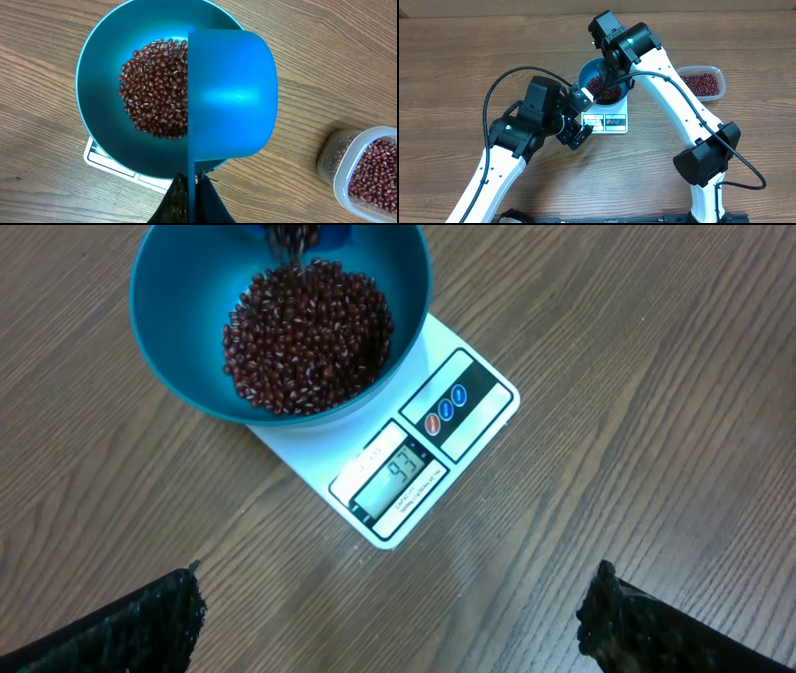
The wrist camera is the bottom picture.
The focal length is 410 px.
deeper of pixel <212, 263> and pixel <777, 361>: pixel <777, 361>
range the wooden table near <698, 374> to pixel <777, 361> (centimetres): 6
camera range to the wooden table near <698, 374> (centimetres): 31
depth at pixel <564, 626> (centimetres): 28
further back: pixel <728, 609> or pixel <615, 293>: pixel <615, 293>
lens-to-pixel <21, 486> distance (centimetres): 30
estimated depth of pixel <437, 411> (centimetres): 29
